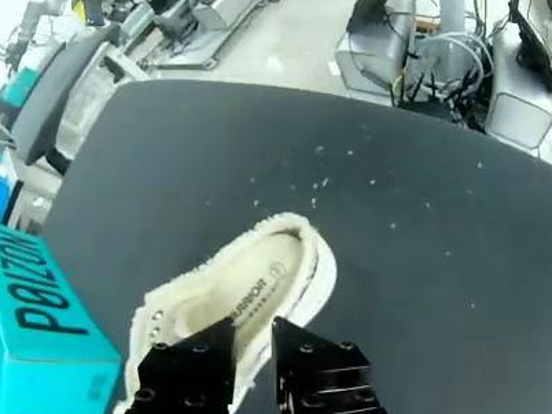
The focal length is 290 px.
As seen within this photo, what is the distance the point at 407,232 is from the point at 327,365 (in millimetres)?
175

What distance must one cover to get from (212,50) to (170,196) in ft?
5.312

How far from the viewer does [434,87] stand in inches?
31.96

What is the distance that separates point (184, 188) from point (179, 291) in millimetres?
178

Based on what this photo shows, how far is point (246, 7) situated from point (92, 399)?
6.958 ft

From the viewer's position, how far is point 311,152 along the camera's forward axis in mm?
284

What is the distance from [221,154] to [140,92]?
30.2cm

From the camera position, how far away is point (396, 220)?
0.751 ft

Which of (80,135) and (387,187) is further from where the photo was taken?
(80,135)

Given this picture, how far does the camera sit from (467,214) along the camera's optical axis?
0.670ft

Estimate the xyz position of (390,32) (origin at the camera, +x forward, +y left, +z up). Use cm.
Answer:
(82.3, -40.9, 60.8)

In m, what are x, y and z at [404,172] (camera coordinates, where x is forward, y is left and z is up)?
(0.239, -0.114, 0.031)

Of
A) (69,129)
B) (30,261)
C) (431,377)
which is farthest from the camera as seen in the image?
(69,129)

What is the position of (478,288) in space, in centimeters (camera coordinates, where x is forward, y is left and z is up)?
(18.2, -16.1, -6.1)

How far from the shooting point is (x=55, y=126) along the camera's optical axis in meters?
0.866

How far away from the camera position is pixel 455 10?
612 mm

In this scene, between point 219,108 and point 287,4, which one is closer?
point 219,108

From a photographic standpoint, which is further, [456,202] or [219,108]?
[219,108]

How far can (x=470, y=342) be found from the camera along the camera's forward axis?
0.557 feet

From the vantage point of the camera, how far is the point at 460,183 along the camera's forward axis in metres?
0.215

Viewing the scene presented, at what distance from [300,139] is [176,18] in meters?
2.097

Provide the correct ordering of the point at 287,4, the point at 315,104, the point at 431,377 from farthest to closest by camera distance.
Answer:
1. the point at 287,4
2. the point at 315,104
3. the point at 431,377

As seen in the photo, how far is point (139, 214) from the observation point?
357mm
